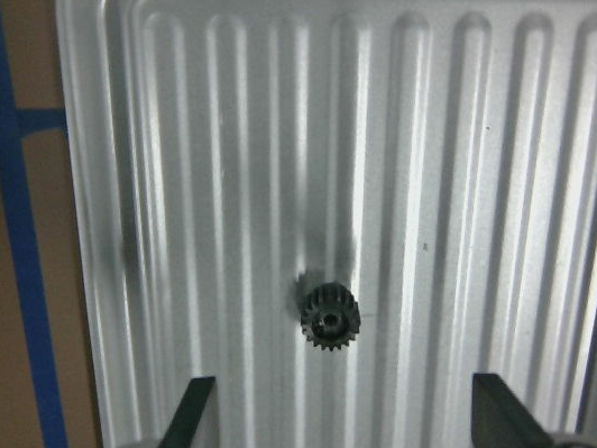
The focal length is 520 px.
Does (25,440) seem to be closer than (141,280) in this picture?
No

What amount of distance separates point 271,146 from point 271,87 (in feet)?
0.066

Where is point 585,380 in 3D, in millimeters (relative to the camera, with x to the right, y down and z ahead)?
(114, 62, 207)

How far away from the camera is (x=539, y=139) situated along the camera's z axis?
179mm

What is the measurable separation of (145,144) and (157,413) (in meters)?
0.108

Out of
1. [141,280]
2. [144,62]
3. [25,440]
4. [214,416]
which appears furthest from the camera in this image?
[25,440]

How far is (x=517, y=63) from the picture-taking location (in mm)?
172

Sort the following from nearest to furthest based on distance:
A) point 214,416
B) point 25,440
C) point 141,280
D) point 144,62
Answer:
point 214,416
point 144,62
point 141,280
point 25,440

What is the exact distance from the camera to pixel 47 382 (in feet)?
0.683

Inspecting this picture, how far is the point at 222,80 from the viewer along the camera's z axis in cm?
17.3

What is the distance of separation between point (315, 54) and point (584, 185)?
0.347ft

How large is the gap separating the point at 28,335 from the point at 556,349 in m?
0.203

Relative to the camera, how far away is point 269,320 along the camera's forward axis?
20.0 cm

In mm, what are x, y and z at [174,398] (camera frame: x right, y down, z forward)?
(-49, 69, 209)

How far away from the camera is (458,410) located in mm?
211

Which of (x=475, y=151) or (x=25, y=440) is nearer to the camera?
(x=475, y=151)

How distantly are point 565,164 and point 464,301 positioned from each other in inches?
2.40

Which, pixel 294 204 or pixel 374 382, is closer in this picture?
pixel 294 204

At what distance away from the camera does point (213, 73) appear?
0.173m

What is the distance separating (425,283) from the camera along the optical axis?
0.195m

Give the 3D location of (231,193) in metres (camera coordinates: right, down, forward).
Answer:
(-0.024, -0.011, 0.185)

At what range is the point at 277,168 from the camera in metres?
0.182

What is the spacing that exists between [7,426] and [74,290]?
0.069m
